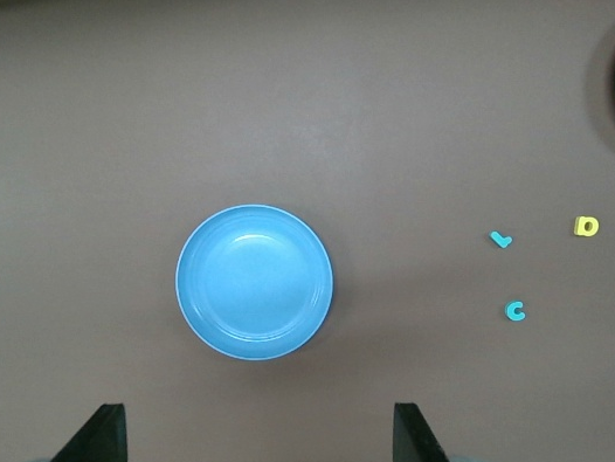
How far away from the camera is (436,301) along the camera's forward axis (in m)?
0.59

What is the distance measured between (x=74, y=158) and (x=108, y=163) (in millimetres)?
46

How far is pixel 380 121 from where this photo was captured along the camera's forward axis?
576 millimetres

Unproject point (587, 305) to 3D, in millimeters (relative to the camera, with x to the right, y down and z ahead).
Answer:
(358, 96, 587)

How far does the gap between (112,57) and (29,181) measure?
196mm

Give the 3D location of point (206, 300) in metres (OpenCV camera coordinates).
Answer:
(-0.131, 0.089, 0.579)

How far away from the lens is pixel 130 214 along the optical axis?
0.58 meters

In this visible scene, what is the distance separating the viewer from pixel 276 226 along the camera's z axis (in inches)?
22.64

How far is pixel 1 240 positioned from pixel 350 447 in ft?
1.78

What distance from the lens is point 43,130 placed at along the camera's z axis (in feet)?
1.90

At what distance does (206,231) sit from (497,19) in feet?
1.46

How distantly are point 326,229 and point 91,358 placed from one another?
0.36 meters

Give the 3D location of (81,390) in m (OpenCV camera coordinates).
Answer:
(-0.308, 0.217, 0.596)

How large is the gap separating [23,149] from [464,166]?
22.47 inches

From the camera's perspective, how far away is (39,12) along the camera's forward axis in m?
0.57

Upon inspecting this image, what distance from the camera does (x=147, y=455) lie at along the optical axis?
60.1 cm

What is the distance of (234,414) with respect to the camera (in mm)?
597

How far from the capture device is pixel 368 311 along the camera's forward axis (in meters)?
0.59
